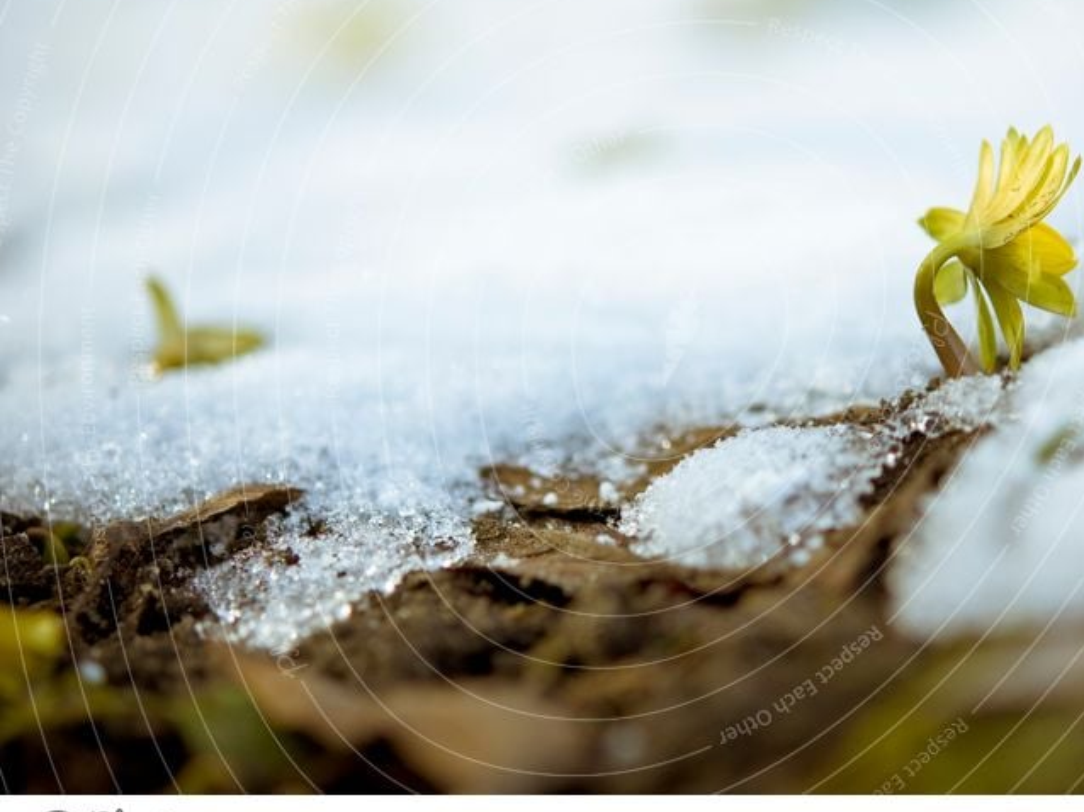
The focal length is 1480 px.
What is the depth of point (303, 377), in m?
0.26
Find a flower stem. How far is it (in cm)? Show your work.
Position in the image: (938, 320)
Opposite edges: (926, 257), (957, 377)
Apparent size = sqrt((957 - 926)**2 + (377 - 257)**2) = 124 px
True size ~ 2.0 cm
Depth = focal length * true size / apparent size = 1480 * 2.0 / 124 = 23.9 cm
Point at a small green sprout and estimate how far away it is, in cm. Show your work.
Position in the image: (999, 252)
Opposite edges: (952, 376), (1047, 126)
Apparent size = sqrt((1047 - 952)**2 + (376 - 126)**2) = 267 px
True size ~ 4.1 cm
Depth = focal length * true size / apparent size = 1480 * 4.1 / 267 = 22.7 cm
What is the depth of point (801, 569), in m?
0.22
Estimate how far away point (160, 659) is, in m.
0.23
